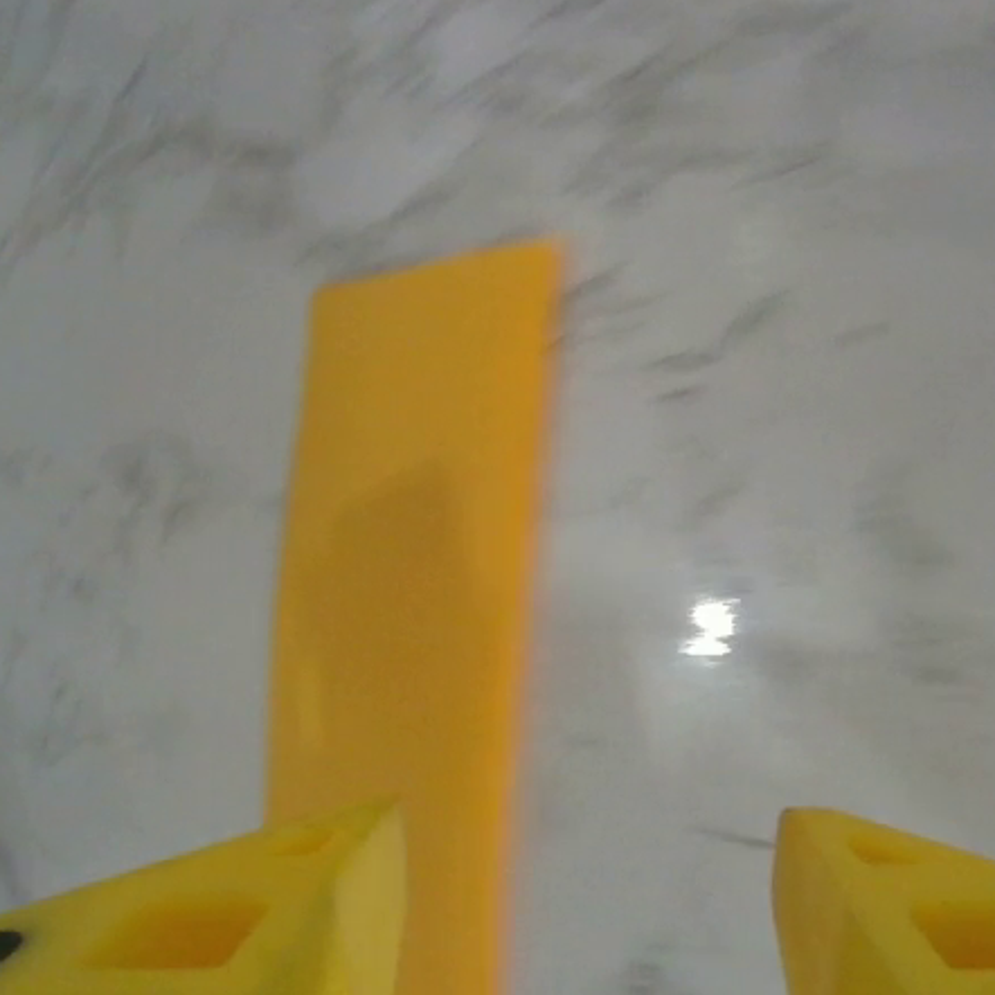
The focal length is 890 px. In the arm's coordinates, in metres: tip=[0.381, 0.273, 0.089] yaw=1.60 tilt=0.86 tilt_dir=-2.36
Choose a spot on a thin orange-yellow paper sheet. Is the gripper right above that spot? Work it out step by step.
Thin orange-yellow paper sheet: at (404, 577)
Spot straight below the gripper: (864, 771)
Error right in the picture ≈ -0.118 m
Error up in the picture ≈ 0.038 m
Picture right, in the arm's axes = (cos(yaw), sin(yaw)) = (cos(1.60), sin(1.60)) = (-0.029, 1.000)
Picture up, in the arm's axes = (-sin(yaw), cos(yaw)) = (-1.000, -0.029)
Move = error right × picture right + error up × picture up = -0.118 × (-0.029, 1.000) + 0.038 × (-1.000, -0.029) = (-0.035, -0.119) m
Goal = tip + move = (0.381, 0.273) + (-0.035, -0.119) = (0.346, 0.154) m
Distance to move = √((-0.035)² + (-0.119)²) = 0.124 m
Lined up (within 0.02 m)? 0.124 ≥ 0.02, so no
